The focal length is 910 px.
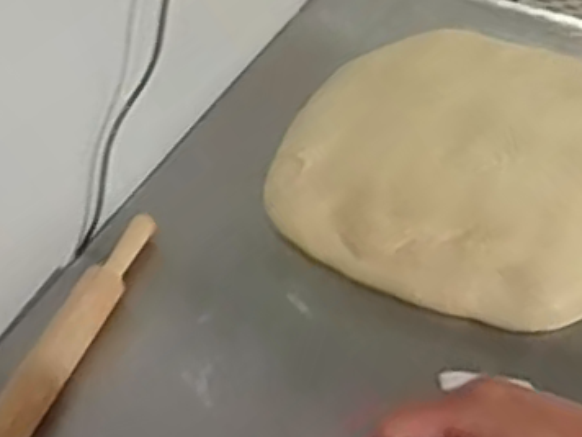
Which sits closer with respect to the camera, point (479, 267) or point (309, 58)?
point (479, 267)

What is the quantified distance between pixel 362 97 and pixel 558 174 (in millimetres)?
226

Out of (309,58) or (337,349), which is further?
(309,58)

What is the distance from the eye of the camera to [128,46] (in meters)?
0.935

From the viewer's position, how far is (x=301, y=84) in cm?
136.2

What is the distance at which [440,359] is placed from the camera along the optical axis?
2.871 ft

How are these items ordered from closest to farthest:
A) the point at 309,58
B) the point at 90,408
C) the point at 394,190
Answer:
the point at 90,408
the point at 394,190
the point at 309,58

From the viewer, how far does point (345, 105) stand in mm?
1001

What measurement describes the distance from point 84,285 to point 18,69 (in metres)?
0.222

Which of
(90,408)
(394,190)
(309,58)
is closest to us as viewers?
(90,408)

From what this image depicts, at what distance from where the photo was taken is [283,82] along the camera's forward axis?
1353 millimetres

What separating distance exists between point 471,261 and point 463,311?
52 mm

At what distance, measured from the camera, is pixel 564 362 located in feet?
2.948

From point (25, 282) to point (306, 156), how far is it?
32.9 centimetres

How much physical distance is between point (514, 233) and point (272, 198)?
0.868ft

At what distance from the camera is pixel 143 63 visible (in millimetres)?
939

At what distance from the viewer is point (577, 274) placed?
3.071 ft

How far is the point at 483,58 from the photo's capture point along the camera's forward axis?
105.2 cm

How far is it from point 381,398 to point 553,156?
33.9cm

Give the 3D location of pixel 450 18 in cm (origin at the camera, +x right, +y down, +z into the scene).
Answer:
(23.9, -30.0, 138.7)

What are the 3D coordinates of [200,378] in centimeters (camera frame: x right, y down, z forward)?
(-8.7, 15.4, 87.2)

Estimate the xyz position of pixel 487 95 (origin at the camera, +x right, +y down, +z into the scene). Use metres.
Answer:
(0.217, -0.136, 1.022)

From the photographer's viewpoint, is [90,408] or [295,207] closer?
[90,408]
